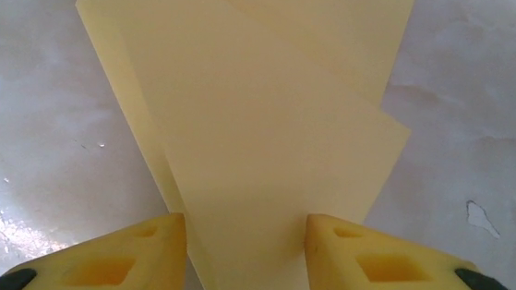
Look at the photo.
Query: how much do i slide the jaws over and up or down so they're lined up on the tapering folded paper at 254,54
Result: 0.002 m right and 0.035 m up, roughly.
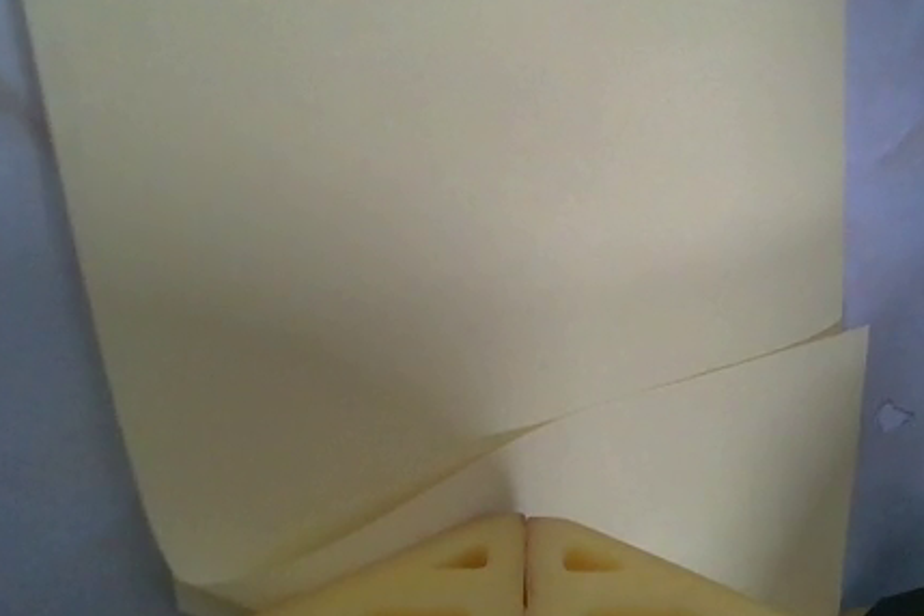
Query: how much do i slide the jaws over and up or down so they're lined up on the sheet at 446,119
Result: 0.008 m left and 0.047 m up, roughly.
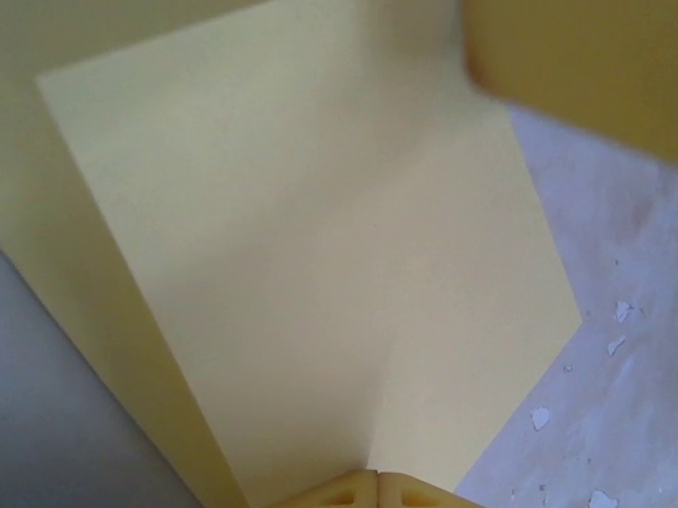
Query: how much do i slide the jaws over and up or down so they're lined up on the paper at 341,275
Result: 0.006 m left and 0.037 m up, roughly.
